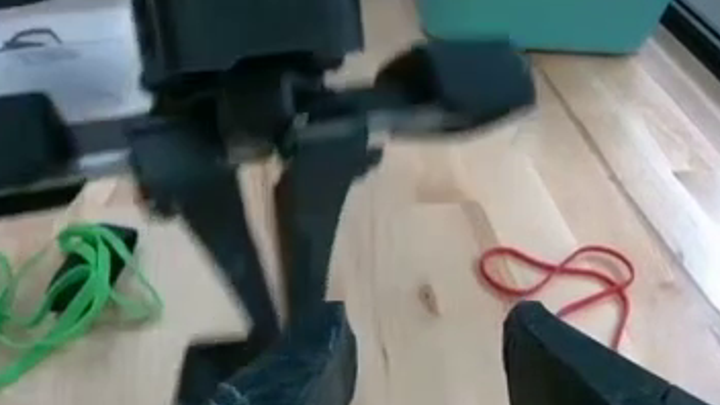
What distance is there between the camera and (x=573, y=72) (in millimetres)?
496

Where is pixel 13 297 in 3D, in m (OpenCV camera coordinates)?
(-0.163, 0.045, 0.314)

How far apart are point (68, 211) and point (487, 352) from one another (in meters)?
0.231

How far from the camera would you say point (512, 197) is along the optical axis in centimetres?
38.6

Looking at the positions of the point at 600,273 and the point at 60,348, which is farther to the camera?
the point at 600,273

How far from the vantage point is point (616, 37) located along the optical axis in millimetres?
500

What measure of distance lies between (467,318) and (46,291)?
19.4cm

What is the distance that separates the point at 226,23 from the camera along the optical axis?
0.163m

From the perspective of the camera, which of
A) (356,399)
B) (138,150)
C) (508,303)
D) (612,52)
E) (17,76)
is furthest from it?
(612,52)

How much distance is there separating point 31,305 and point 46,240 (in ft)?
0.143

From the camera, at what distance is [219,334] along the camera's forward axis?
304mm

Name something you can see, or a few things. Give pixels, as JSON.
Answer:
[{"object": "red rubber band", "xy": [559, 277]}]

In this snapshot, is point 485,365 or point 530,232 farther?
point 530,232

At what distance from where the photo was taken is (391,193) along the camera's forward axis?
0.384 metres

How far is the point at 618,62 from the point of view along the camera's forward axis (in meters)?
0.509

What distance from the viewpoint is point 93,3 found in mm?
520

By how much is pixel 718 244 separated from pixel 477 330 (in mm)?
158

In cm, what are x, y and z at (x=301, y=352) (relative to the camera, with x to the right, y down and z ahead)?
(-0.7, 1.9, 8.4)
